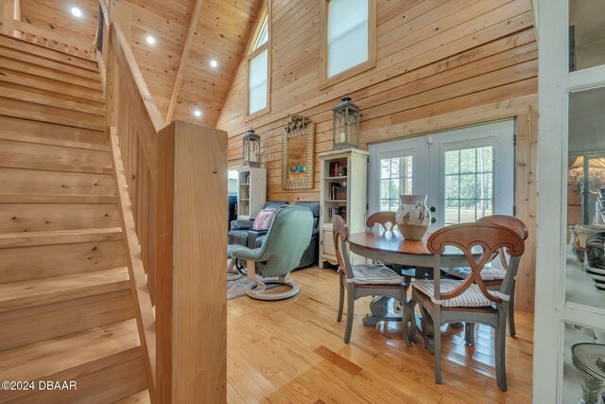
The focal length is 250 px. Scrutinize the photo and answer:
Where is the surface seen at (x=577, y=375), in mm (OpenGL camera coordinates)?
(884, -557, -813)

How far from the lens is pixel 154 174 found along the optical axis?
0.76m

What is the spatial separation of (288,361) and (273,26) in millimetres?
6018

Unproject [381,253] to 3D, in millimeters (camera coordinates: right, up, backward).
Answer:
(539, -349, -1725)

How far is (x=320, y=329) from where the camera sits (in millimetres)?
2090

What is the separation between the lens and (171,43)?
224 inches

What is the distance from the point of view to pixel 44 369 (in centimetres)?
82

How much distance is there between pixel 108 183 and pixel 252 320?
1.55 m

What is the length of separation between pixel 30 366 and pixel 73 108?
2.04 meters

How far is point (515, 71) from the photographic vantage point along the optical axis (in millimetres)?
2475

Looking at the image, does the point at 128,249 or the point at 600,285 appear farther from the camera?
the point at 128,249

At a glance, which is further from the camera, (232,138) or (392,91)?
(232,138)

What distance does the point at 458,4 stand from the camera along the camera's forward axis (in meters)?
2.83

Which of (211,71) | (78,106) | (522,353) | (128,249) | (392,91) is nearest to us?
(128,249)

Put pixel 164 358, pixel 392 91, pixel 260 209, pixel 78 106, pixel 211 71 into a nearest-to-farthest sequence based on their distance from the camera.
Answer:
pixel 164 358
pixel 78 106
pixel 392 91
pixel 260 209
pixel 211 71

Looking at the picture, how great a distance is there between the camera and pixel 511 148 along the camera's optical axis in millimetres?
2488

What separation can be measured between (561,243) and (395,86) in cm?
311

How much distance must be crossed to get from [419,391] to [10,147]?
9.37ft

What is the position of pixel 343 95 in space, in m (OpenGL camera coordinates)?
(0.65, 1.70, -4.02)

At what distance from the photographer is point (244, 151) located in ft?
18.5

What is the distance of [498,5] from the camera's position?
2.57m

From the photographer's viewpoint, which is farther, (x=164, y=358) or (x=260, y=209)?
(x=260, y=209)

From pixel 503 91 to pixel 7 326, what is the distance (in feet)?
12.5
